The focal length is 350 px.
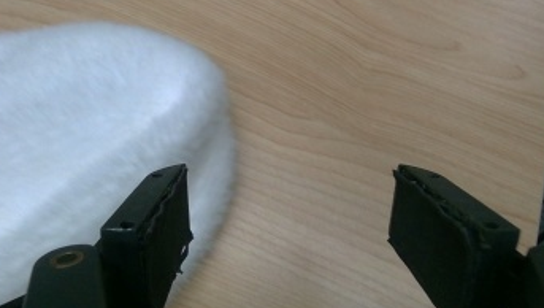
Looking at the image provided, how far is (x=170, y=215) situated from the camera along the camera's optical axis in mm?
82

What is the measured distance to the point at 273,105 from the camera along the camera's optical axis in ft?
0.633

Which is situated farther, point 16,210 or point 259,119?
point 259,119

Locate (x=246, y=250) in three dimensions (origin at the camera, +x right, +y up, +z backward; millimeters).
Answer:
(-12, -45, -160)

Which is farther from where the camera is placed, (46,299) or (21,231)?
(21,231)

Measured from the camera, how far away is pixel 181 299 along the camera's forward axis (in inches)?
5.86

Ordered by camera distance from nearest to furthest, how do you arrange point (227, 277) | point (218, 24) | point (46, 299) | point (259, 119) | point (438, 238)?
point (46, 299)
point (438, 238)
point (227, 277)
point (259, 119)
point (218, 24)

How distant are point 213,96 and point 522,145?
0.174 m

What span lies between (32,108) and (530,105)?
265 millimetres

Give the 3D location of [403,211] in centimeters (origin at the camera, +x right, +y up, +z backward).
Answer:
(3.6, -1.6, -9.5)

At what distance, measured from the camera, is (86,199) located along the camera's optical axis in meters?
0.135

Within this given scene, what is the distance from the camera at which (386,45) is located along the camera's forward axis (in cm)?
21.8

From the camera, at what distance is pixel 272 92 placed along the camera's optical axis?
196 millimetres

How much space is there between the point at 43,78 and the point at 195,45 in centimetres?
8.4

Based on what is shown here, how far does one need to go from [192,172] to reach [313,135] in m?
0.069

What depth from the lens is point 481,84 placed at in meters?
0.212

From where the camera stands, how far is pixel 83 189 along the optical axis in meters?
0.135

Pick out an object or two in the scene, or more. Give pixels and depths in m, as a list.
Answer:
- beanie (45,165): 0.136 m
